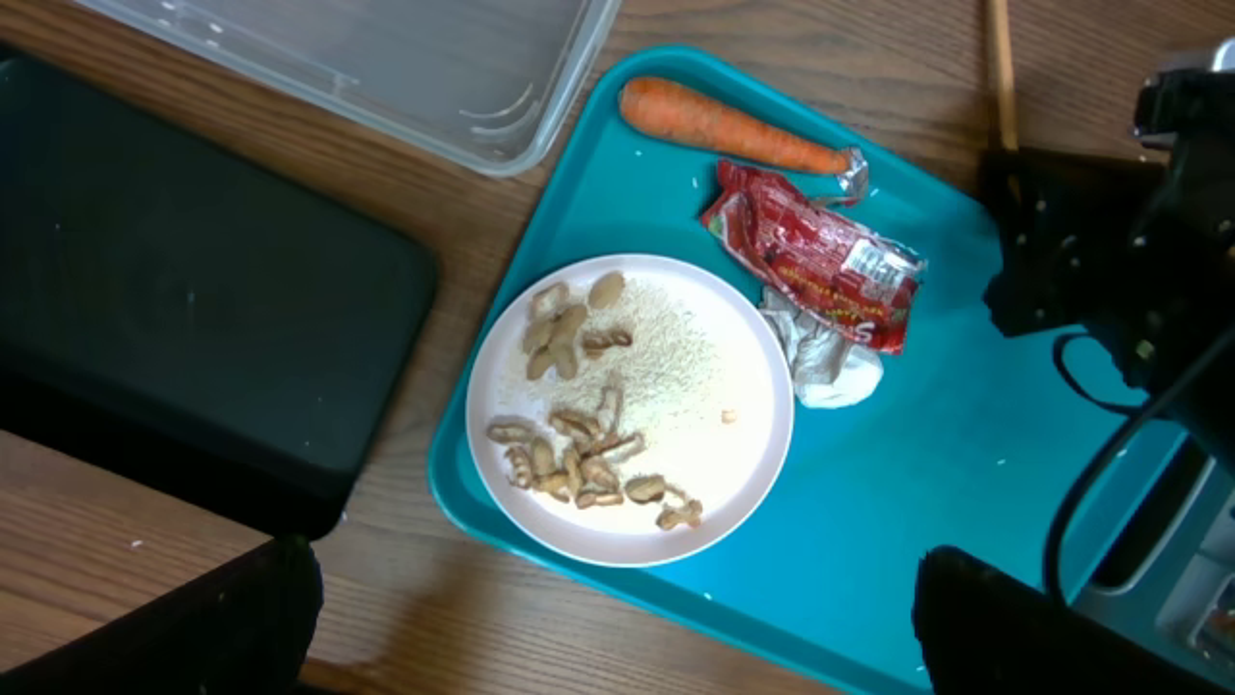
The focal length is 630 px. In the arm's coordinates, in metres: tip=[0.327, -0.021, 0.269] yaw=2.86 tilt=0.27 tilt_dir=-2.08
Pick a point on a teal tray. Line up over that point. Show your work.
Teal tray: pixel (933, 466)
Going straight down, the gripper lands at: (588, 318)
Gap right in the image ~ 0.217 m
Gap up in the image ~ -0.094 m
Image right, in the arm's axes = (cos(yaw), sin(yaw)) = (cos(2.86), sin(2.86)) = (-0.961, 0.278)
Image up, in the arm's axes = (-sin(yaw), cos(yaw)) = (-0.278, -0.961)
Move = gap right * image right + gap up * image up = 0.217 * (-0.961, 0.278) + (-0.094) * (-0.278, -0.961) = (-0.182, 0.151) m
Goal = tip + move = (0.327, -0.021) + (-0.182, 0.151) = (0.145, 0.130) m
Length of the move = sqrt((-0.182)**2 + 0.151**2) = 0.236 m
Lined up before the move (within 0.02 m)? 0.236 >= 0.02, so no
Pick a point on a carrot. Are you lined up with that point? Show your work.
Carrot: pixel (670, 112)
Going straight down, the gripper lands at: (588, 318)
Gap right in the image ~ 0.040 m
Gap up in the image ~ 0.109 m
Image right, in the arm's axes = (cos(yaw), sin(yaw)) = (cos(2.86), sin(2.86)) = (-0.961, 0.278)
Image up, in the arm's axes = (-sin(yaw), cos(yaw)) = (-0.278, -0.961)
Move = gap right * image right + gap up * image up = 0.040 * (-0.961, 0.278) + 0.109 * (-0.278, -0.961) = (-0.069, -0.094) m
Goal = tip + move = (0.327, -0.021) + (-0.069, -0.094) = (0.258, -0.115) m
Length of the move = sqrt((-0.069)**2 + (-0.094)**2) = 0.117 m
Lined up (within 0.02 m)? 0.117 >= 0.02, so no
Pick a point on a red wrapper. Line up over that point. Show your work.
Red wrapper: pixel (842, 271)
Going straight down, the gripper lands at: (588, 318)
Gap right in the image ~ 0.142 m
Gap up in the image ~ 0.028 m
Image right, in the arm's axes = (cos(yaw), sin(yaw)) = (cos(2.86), sin(2.86)) = (-0.961, 0.278)
Image up, in the arm's axes = (-sin(yaw), cos(yaw)) = (-0.278, -0.961)
Move = gap right * image right + gap up * image up = 0.142 * (-0.961, 0.278) + 0.028 * (-0.278, -0.961) = (-0.144, 0.013) m
Goal = tip + move = (0.327, -0.021) + (-0.144, 0.013) = (0.183, -0.008) m
Length of the move = sqrt((-0.144)**2 + 0.013**2) = 0.145 m
Lined up before the move (within 0.02 m)? 0.145 >= 0.02, so no
